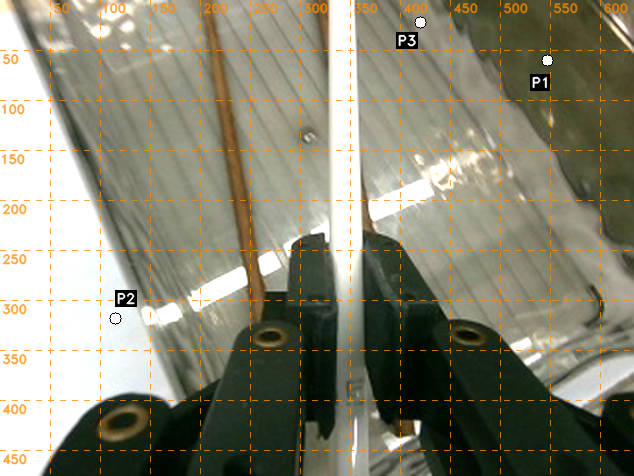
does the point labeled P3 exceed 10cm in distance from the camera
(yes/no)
yes
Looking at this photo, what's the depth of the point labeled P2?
approx. 16.6cm
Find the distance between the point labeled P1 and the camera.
approx. 15.5cm
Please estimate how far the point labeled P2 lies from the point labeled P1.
approx. 18.8cm
